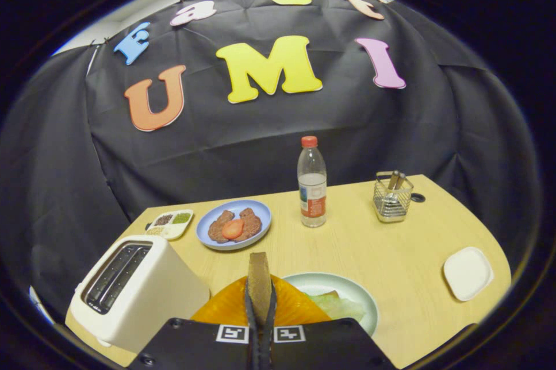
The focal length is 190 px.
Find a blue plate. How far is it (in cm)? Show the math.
Position in the image: (237, 205)
Edges: (197, 236), (271, 214)
Size in the image = √((271 − 197)² + (236 − 214)²) = 77 px
Physical size ≈ 21.1 cm
Distance = focal length × physical size ÷ size in the image = 190 × 21.1 ÷ 77 = 52.1 cm
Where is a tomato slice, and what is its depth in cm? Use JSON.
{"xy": [232, 231], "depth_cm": 44.8}
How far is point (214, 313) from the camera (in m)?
0.080
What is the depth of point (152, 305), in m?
0.142
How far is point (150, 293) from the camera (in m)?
0.149
